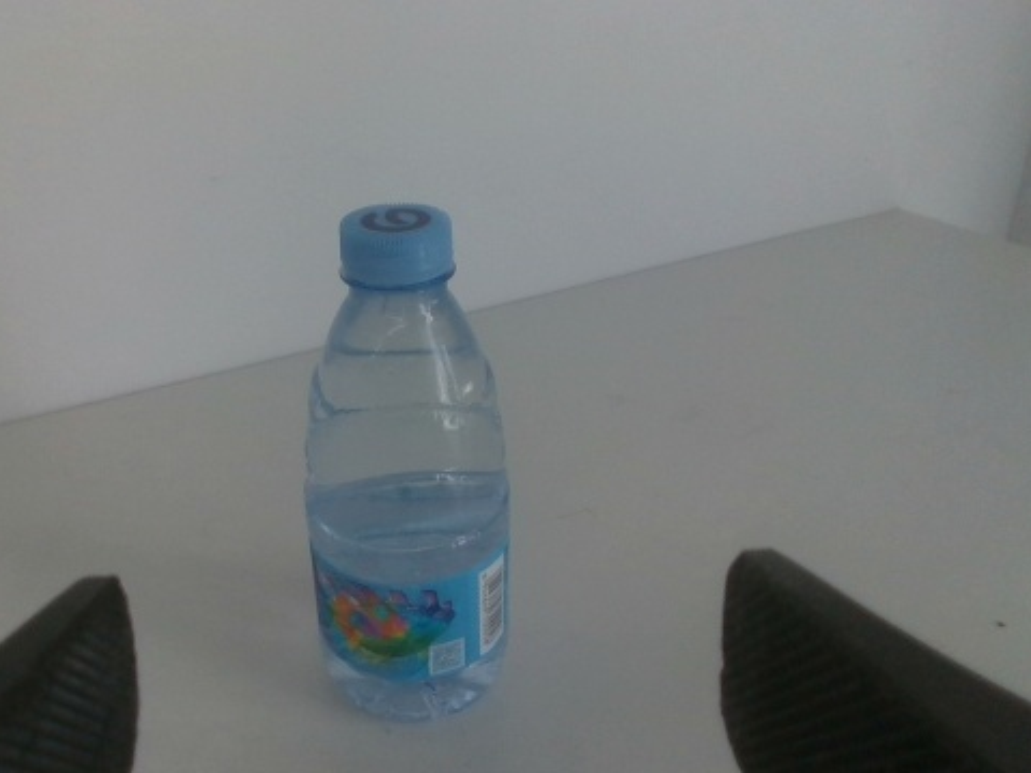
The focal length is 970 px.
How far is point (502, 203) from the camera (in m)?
0.61
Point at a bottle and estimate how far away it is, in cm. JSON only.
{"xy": [407, 498], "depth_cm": 29.5}
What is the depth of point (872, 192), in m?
0.76
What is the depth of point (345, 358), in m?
0.29
